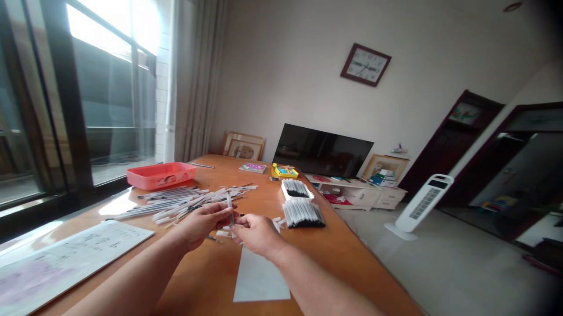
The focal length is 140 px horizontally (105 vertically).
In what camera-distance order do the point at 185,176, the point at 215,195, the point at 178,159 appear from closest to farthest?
the point at 215,195
the point at 185,176
the point at 178,159

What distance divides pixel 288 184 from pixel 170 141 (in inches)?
41.95

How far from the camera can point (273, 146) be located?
1.803 meters

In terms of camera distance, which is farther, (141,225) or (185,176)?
(185,176)

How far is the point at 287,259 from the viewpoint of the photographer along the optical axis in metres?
0.234

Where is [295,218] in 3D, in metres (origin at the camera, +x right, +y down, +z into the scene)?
(0.042, 0.257, 0.478)

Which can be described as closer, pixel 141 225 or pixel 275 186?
pixel 141 225

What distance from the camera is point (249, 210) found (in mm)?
498

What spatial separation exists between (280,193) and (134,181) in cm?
58.2

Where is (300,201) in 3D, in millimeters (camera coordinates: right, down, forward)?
(72, 214, 575)

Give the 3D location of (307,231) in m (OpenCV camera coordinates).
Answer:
(0.081, 0.303, 0.463)

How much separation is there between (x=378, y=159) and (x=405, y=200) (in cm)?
108.3

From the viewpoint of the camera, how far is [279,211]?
1.747 feet

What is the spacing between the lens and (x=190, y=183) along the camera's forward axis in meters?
0.638

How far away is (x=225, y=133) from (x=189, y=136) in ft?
2.236

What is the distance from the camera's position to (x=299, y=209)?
526mm

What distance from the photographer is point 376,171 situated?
2.429 meters

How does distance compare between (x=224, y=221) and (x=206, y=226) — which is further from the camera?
(x=224, y=221)

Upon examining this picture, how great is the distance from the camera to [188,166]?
0.732 m

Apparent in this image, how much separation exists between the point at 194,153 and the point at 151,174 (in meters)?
0.696

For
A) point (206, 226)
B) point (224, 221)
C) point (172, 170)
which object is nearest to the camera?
point (206, 226)

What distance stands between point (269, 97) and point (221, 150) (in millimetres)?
1099

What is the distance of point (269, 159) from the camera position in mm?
1824
